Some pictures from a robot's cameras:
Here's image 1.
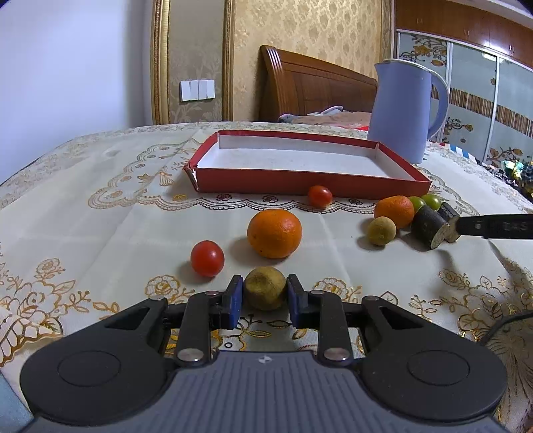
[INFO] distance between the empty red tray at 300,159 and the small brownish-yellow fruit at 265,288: 314 millimetres
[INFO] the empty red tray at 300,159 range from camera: 410 millimetres
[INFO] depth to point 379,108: 487 millimetres
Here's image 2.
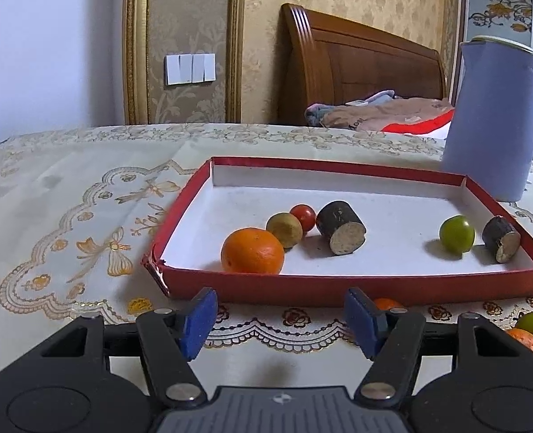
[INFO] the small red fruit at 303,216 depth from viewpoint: 285 millimetres
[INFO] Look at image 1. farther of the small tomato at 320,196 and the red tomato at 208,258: the small tomato
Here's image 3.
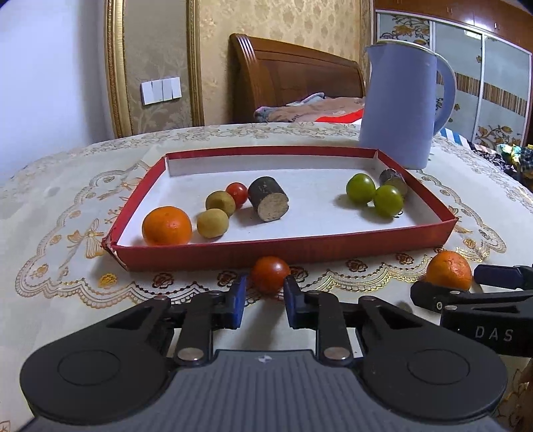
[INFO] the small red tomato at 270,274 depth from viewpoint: 157 millimetres
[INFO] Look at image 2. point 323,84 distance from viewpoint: 1251 millimetres
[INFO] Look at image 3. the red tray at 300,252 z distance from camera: 187 millimetres
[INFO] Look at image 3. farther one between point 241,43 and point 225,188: point 241,43
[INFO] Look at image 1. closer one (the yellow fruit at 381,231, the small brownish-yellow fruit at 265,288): the small brownish-yellow fruit
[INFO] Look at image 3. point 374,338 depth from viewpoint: 69 millimetres
